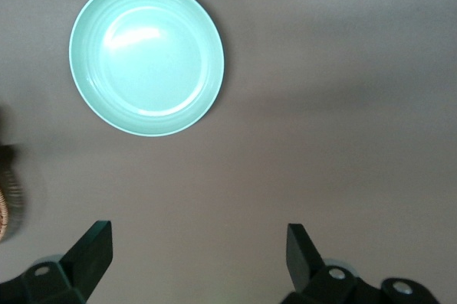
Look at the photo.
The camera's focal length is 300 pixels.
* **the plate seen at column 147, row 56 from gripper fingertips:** 30 cm
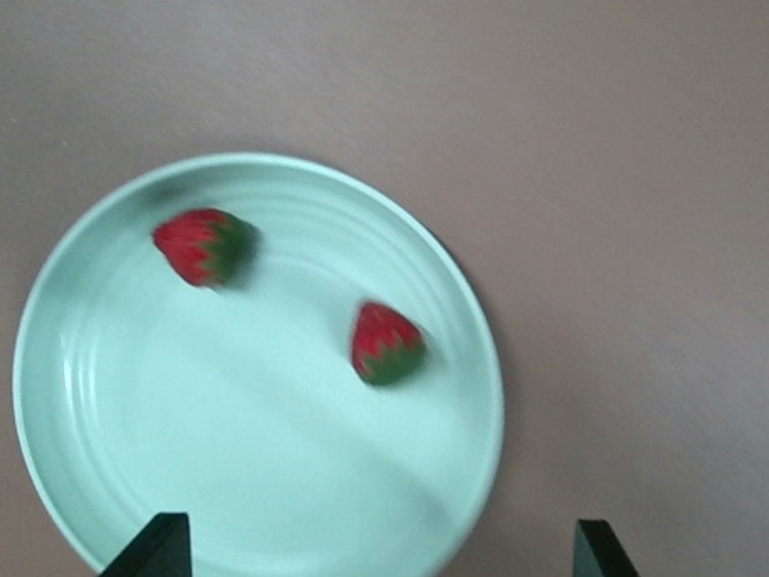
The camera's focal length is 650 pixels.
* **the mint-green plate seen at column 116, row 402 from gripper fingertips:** 18 cm
